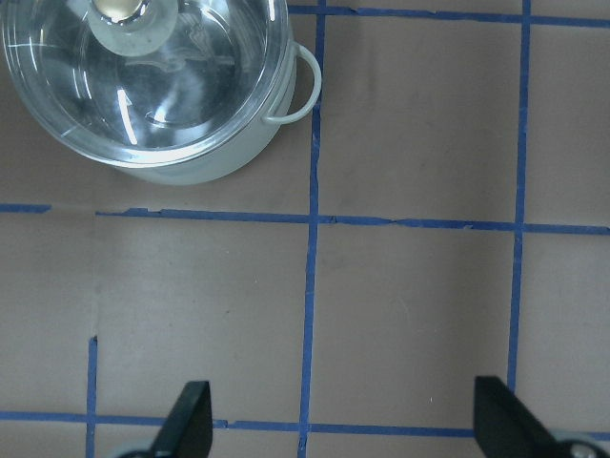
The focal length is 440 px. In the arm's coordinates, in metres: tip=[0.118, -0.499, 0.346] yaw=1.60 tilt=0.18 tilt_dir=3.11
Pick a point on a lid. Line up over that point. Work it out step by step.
Lid: pixel (144, 76)
Where the gripper would land: (316, 300)
Offset right in the image ≈ -0.168 m
Offset up in the image ≈ 0.234 m
Image right, in the arm's axes = (cos(yaw), sin(yaw)) = (cos(1.60), sin(1.60)) = (-0.029, 1.000)
Image up, in the arm's axes = (-sin(yaw), cos(yaw)) = (-1.000, -0.029)
Move = offset right * image right + offset up * image up = -0.168 * (-0.029, 1.000) + 0.234 * (-1.000, -0.029) = (-0.229, -0.175) m
Goal = tip + move = (0.118, -0.499) + (-0.229, -0.175) = (-0.111, -0.674) m
Length of the move = sqrt((-0.229)^2 + (-0.175)^2) = 0.288 m
Already lined up (within 0.02 m)? 0.288 >= 0.02, so no
